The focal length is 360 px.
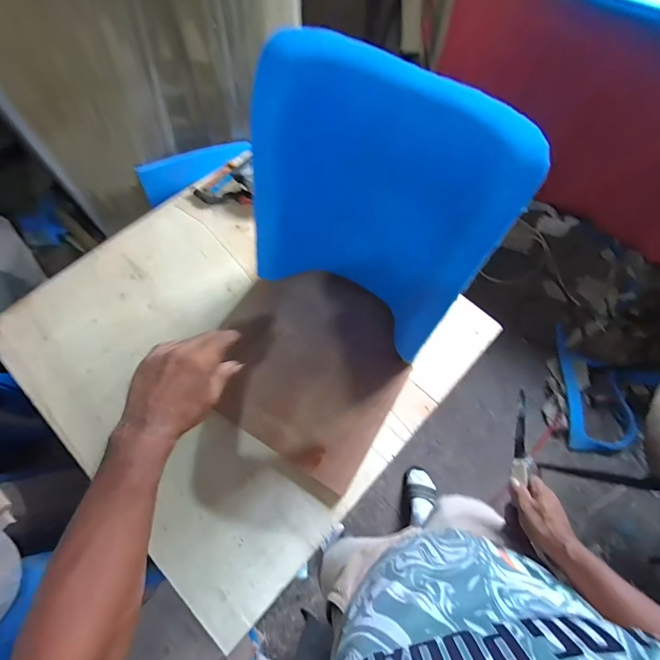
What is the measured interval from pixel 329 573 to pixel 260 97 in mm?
909

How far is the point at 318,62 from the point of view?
1.848 feet

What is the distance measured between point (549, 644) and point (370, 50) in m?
0.691

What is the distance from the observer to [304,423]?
0.847 metres

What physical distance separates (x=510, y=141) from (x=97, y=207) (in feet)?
3.576

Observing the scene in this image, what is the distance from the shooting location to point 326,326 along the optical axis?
0.942 meters

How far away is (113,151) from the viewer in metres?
0.972

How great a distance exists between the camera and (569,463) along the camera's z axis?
135.0 cm

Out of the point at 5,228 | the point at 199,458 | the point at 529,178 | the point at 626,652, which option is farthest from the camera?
the point at 5,228

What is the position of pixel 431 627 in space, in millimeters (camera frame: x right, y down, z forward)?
(80, 235, 285)

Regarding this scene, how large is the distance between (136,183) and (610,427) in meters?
1.877

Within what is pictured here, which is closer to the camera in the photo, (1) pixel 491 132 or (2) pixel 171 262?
(1) pixel 491 132

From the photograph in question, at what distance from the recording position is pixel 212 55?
0.973 m

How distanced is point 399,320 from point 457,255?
24.0 centimetres

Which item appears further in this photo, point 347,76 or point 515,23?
point 515,23

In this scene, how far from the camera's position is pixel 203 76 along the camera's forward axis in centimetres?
100.9

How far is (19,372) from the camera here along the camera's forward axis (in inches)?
35.58

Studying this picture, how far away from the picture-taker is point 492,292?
5.263 feet

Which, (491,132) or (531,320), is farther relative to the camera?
(531,320)

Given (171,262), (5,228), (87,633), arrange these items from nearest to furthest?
(87,633) → (171,262) → (5,228)

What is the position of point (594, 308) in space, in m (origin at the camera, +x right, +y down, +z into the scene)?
(1.157, -0.093, 1.583)

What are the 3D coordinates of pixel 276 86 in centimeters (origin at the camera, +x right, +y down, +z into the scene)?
(-8.7, -39.7, 59.0)

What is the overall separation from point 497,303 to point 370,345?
95.3cm
